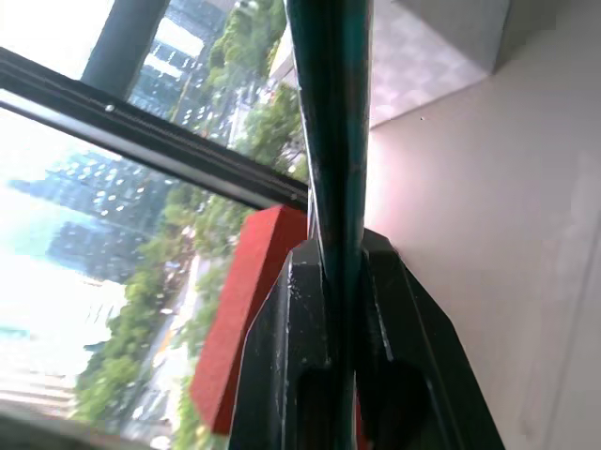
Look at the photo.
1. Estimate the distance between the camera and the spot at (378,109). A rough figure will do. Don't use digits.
Fifty-four centimetres
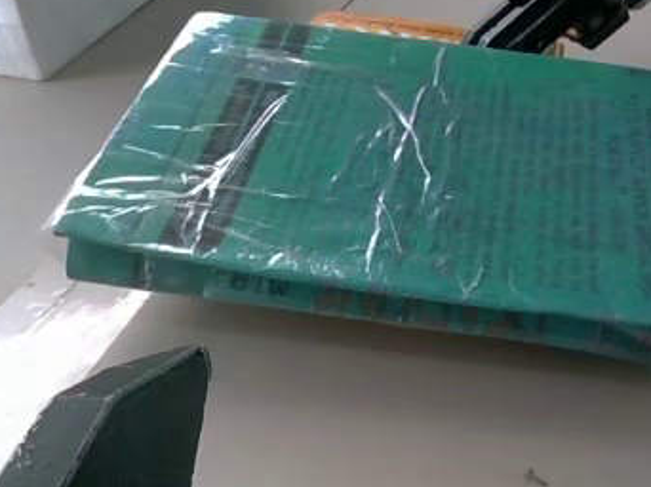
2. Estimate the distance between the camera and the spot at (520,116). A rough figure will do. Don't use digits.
Thirty-one centimetres
